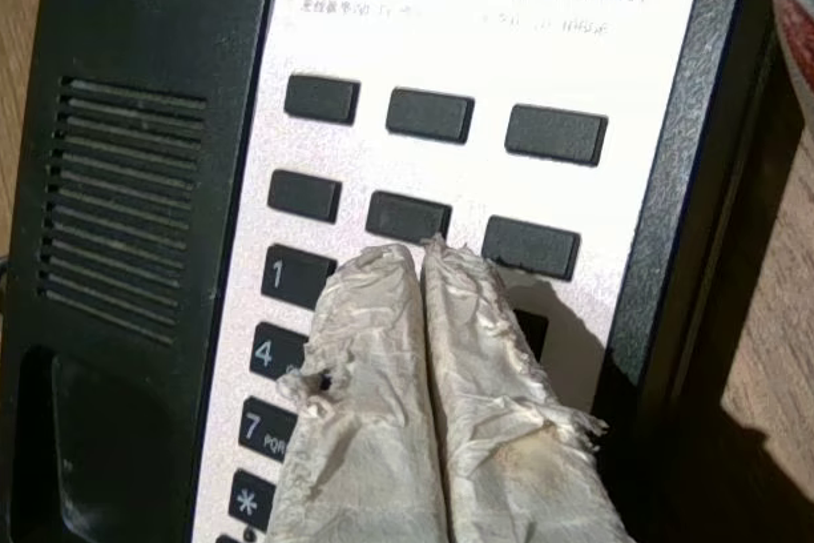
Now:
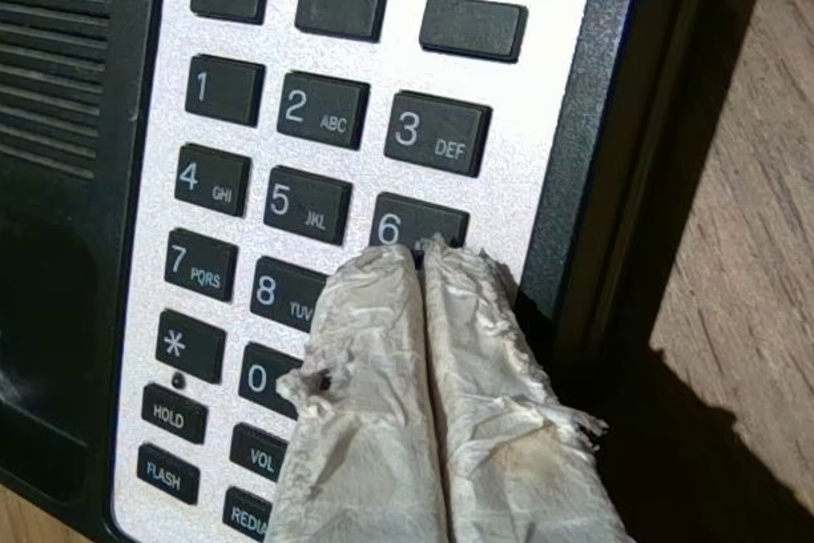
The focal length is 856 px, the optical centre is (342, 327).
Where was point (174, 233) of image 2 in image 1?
[249, 401]
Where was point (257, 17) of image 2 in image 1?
[330, 218]
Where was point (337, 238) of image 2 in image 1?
hidden
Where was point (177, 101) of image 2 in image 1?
[253, 282]
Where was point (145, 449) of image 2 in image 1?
out of view
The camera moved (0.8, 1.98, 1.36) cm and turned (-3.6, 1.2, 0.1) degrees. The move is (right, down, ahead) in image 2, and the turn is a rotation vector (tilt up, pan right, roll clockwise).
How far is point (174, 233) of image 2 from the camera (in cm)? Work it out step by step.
Same point in image 1: (249, 401)
Lens distortion: small
Without the rotation = (249, 401) rotated by (3.6, -1.2, -0.1) degrees = (231, 347)
Parallax in y = 347 - 233 = 114 px
Pixels from centre = 347 - 327 = 20 px
Depth = (focal length × move down - pixels from centre × move ahead) / parallax = (856 × 1.98 - 20 × 1.36) / 114 = (1694.88 - 27.2) / 114 = 1667.68 / 114 = 14.6 cm
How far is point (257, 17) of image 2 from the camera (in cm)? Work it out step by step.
Same point in image 1: (330, 218)
Lens distortion: small
Without the rotation = (330, 218) rotated by (3.6, -1.2, -0.1) degrees = (312, 163)
Parallax in y = 163 - 17 = 146 px
Pixels from centre = 163 - 327 = -164 px
Depth = (focal length × move down - pixels from centre × move ahead) / parallax = (856 × 1.98 - (-164) × 1.36) / 146 = (1694.88 - (-223.04)) / 146 = 1917.92 / 146 = 13.1 cm
